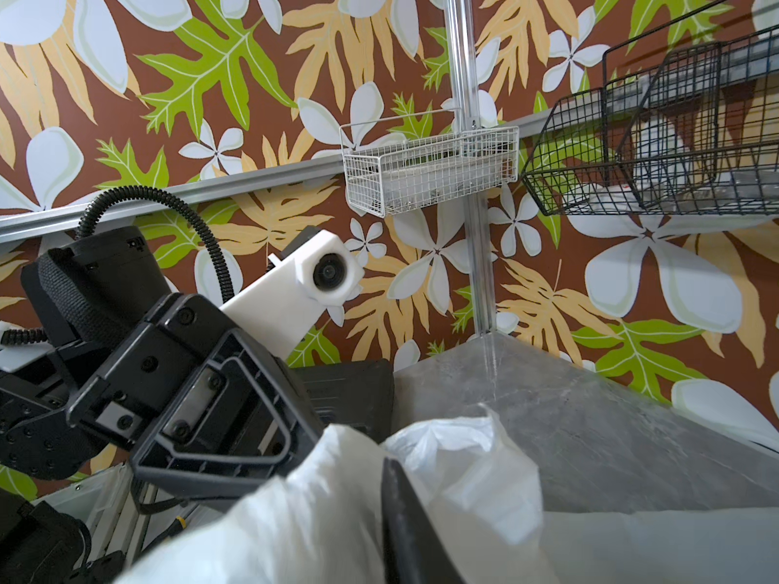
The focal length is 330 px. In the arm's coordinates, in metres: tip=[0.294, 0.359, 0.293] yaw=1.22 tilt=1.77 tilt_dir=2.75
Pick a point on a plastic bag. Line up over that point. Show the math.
Plastic bag: pixel (300, 532)
Where the gripper would land: (351, 478)
Offset right in the image ≈ -0.008 m
Offset up in the image ≈ -0.027 m
Image right, in the arm's axes = (cos(yaw), sin(yaw)) = (cos(1.22), sin(1.22)) = (0.344, 0.939)
Image up, in the arm's axes = (-sin(yaw), cos(yaw)) = (-0.939, 0.344)
Move = offset right · image right + offset up · image up = -0.008 · (0.344, 0.939) + (-0.027) · (-0.939, 0.344) = (0.023, -0.017) m
Goal = tip + move = (0.294, 0.359) + (0.023, -0.017) = (0.317, 0.342) m
Length of the move = √(0.023² + (-0.017)²) = 0.029 m
Lined up to begin with (within 0.02 m)? 0.029 ≥ 0.02, so no
